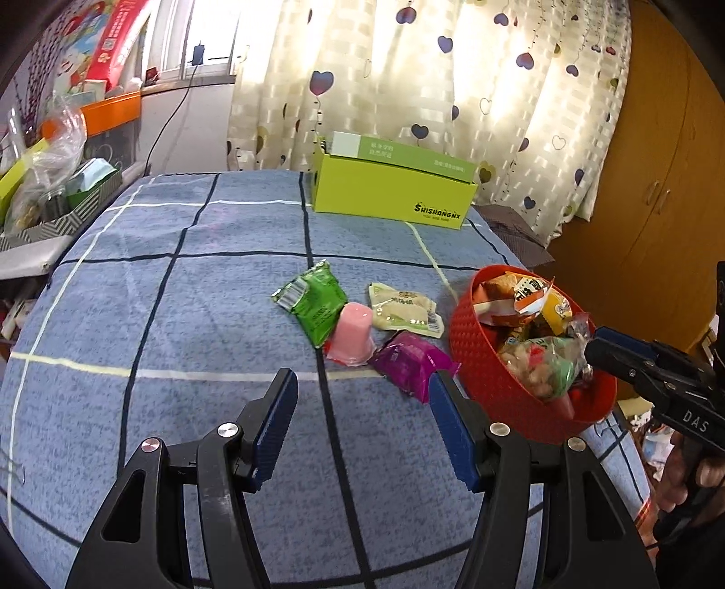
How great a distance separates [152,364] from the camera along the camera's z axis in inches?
7.04

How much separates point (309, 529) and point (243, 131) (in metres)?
0.747

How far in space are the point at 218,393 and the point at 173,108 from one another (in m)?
0.770

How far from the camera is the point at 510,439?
68 mm

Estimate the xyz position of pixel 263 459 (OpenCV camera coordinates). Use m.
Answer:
(-0.028, 0.046, 0.070)

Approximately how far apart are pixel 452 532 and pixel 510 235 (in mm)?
707

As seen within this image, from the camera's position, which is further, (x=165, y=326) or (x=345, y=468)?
(x=165, y=326)

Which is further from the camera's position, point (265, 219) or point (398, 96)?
point (398, 96)

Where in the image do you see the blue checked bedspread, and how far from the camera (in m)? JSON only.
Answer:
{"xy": [181, 317], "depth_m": 0.220}

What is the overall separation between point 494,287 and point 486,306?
23 mm

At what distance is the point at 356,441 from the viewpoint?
0.601ft

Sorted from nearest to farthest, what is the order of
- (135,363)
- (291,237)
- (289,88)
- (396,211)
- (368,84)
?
(135,363) < (291,237) < (396,211) < (289,88) < (368,84)

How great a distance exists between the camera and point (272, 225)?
0.348m

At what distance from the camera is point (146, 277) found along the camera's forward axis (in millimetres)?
239

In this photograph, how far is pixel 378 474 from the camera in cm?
16.8

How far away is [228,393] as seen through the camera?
0.604ft

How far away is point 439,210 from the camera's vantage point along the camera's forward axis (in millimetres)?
453

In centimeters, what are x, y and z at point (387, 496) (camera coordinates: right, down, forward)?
(1.9, 13.1, 15.6)
